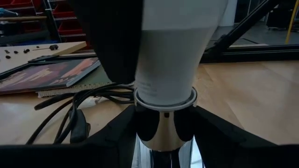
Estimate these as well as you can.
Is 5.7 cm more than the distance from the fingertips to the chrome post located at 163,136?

yes

